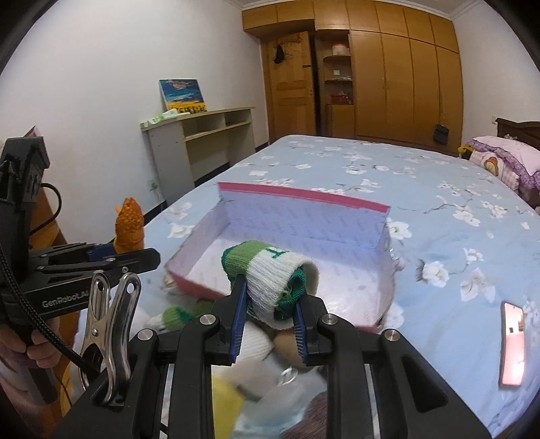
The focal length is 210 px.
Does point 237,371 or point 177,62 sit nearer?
point 237,371

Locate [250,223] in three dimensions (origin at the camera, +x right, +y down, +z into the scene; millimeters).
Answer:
(-36, -7, 374)

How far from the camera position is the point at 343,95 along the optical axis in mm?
2394

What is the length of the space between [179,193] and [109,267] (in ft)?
4.907

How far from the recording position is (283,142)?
1.144 m

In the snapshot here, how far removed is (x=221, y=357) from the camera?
0.064 meters

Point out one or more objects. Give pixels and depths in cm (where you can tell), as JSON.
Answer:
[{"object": "phone", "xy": [513, 344]}, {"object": "tan ball", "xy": [287, 348], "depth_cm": 18.5}]

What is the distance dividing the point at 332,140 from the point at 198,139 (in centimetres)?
125.9

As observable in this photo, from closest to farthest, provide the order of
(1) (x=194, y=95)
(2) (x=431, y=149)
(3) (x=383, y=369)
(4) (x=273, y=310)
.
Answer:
(3) (x=383, y=369) → (4) (x=273, y=310) → (1) (x=194, y=95) → (2) (x=431, y=149)

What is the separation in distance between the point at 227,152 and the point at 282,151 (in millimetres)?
1541

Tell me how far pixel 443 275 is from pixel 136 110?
1787mm

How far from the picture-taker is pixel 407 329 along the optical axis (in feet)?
0.619

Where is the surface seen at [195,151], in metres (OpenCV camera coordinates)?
(-0.703, -0.711, 1.784)

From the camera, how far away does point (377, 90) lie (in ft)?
6.381

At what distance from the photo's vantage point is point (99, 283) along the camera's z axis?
0.283 ft

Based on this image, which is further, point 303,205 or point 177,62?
point 177,62

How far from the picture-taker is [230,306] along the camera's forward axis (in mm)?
86

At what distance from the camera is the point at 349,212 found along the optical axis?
0.916 ft
